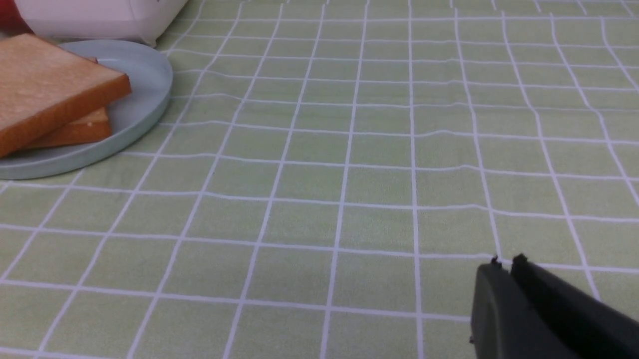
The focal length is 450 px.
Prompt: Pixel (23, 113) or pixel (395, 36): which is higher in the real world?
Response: pixel (23, 113)

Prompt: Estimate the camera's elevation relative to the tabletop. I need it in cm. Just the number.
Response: 21.5

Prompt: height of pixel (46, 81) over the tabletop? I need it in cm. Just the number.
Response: 4.1

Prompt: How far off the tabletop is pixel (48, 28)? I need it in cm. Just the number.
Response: 3.3

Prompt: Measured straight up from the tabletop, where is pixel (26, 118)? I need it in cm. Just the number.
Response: 4.2

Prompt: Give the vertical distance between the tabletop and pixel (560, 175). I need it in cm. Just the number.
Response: 0.0

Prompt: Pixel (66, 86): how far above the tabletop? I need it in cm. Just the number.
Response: 3.9

